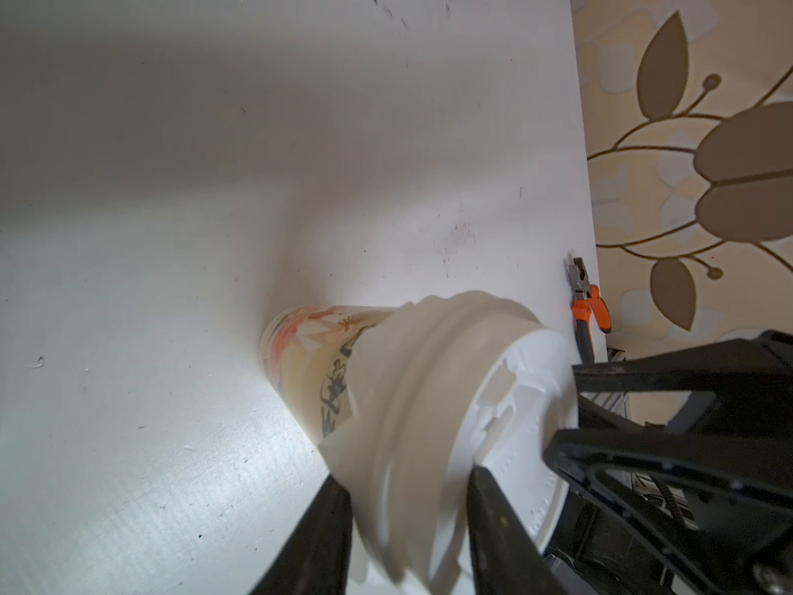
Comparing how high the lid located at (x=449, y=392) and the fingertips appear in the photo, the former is higher.
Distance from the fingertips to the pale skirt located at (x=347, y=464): 2.0 centimeters.
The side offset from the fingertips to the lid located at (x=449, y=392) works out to 1.0 centimeters to the right.
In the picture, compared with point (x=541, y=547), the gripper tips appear higher.
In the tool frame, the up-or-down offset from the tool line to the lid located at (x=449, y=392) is 3.0 centimeters up.
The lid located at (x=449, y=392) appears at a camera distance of 8.4 centimeters.
